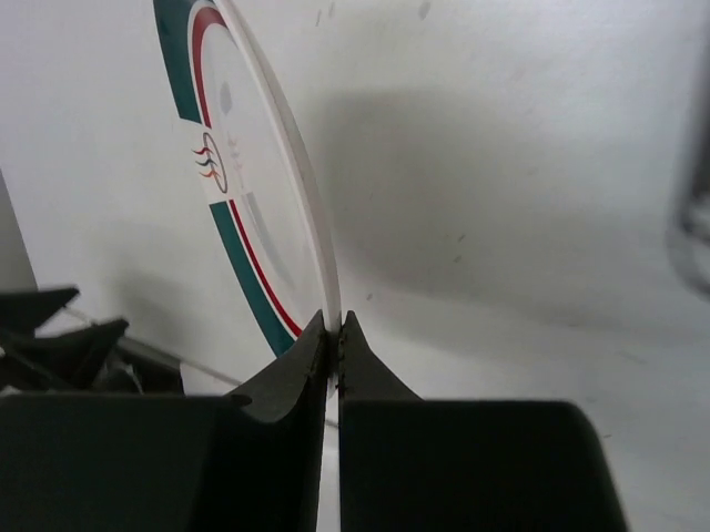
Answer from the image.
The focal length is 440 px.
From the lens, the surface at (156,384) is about 0.56 m away.
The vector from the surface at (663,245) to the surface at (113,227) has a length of 0.53 m.
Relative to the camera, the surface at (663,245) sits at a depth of 0.23 m.
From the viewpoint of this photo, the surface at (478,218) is 0.28 m away.
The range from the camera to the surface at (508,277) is 0.28 m.
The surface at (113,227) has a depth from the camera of 0.51 m.
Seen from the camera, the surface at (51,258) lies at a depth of 0.63 m.
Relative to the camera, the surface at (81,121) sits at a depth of 0.47 m.
